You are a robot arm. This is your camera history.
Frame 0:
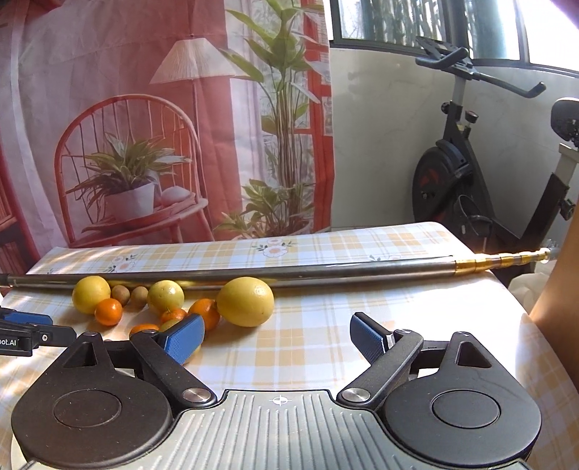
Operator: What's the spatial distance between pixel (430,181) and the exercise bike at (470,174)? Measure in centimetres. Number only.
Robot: 27.0
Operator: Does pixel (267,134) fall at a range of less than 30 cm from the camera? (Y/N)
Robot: N
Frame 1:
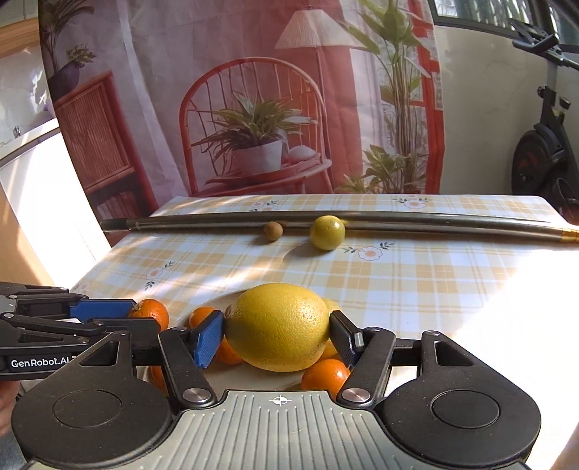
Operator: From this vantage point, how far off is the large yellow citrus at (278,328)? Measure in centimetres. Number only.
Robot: 12.3
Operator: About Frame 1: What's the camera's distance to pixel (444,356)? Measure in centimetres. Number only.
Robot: 7.1
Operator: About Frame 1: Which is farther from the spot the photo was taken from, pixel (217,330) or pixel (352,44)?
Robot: pixel (352,44)
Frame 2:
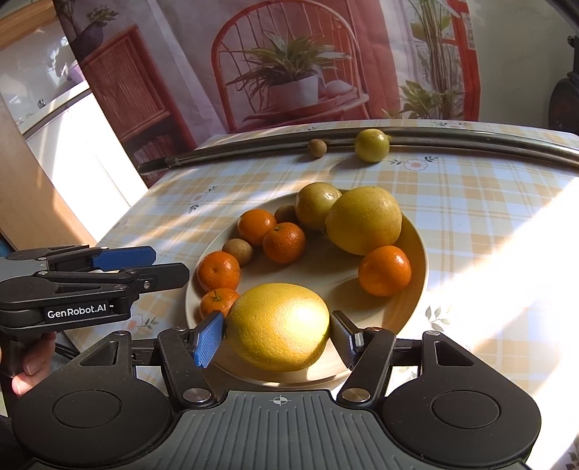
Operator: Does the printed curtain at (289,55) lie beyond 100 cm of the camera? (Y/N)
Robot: N
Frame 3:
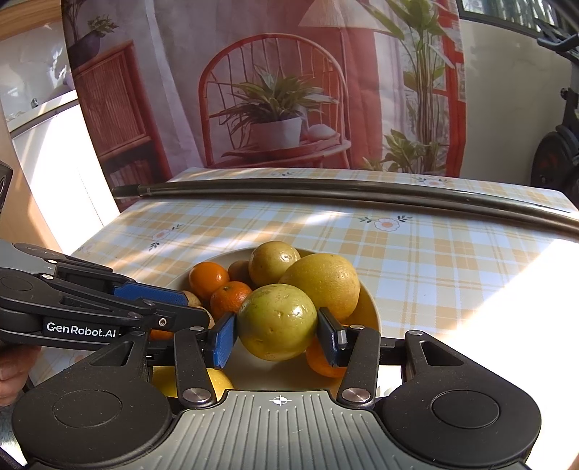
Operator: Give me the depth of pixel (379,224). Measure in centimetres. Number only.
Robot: 31.2
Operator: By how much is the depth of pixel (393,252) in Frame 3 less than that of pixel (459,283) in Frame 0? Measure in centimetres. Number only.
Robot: 4.5
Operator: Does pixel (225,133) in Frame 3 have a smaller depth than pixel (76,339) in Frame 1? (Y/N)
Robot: N
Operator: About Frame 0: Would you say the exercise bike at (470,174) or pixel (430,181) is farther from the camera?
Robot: pixel (430,181)
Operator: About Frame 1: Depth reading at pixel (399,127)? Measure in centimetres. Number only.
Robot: 76.3
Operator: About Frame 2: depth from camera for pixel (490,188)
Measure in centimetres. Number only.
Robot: 22.7
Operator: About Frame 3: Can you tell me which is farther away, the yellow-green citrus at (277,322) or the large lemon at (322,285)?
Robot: large lemon
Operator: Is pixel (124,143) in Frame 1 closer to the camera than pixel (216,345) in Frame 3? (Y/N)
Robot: N
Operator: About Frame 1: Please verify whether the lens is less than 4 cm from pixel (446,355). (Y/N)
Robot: N
